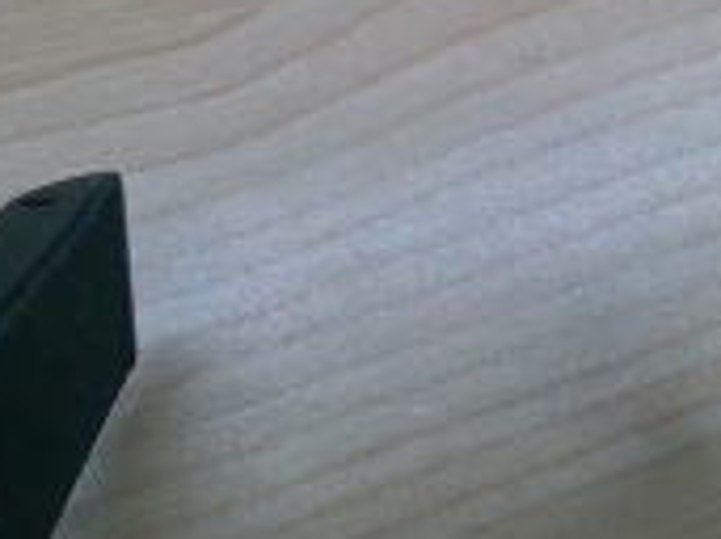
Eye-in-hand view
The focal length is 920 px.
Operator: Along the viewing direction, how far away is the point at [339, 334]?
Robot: It's about 11.7 centimetres away.
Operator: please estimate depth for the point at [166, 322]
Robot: Looks like 11.6 centimetres.
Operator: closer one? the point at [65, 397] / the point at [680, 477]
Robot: The point at [65, 397] is in front.
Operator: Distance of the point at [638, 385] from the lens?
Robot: I'd say 11.6 centimetres.
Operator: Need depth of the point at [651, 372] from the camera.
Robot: Roughly 11.6 centimetres from the viewpoint.
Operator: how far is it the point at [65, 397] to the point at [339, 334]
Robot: My estimate is 4.3 centimetres.
